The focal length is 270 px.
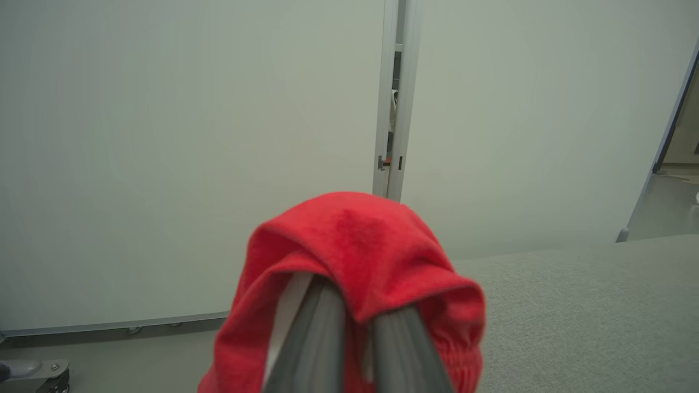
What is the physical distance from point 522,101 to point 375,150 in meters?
0.417

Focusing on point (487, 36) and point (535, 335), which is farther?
point (487, 36)

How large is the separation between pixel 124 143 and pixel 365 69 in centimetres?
52.9

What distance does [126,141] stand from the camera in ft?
1.744

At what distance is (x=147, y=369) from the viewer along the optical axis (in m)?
0.622

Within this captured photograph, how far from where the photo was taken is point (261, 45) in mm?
530

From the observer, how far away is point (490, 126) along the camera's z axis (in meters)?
0.699

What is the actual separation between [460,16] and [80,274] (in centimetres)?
106.0

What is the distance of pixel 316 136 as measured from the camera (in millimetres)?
619

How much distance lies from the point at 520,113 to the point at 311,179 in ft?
1.903

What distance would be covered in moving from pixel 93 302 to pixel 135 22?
2.108 ft

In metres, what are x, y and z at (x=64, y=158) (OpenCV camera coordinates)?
(-0.577, -0.076, 0.514)

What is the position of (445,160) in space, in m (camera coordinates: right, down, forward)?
(0.257, -0.093, 0.707)

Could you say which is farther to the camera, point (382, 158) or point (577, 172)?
point (577, 172)

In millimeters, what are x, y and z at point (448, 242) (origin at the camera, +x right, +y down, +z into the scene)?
(296, 139, 794)

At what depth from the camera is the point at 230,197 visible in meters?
0.619

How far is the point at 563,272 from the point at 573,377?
0.742 feet

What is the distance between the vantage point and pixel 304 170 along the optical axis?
63.8 centimetres

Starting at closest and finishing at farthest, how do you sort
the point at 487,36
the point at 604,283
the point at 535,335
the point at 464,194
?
the point at 535,335, the point at 604,283, the point at 487,36, the point at 464,194

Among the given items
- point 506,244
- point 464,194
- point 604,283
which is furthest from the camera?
point 506,244

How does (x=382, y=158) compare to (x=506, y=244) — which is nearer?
(x=382, y=158)

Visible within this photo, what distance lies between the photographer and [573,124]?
752mm

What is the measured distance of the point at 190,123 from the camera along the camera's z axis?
1.802ft
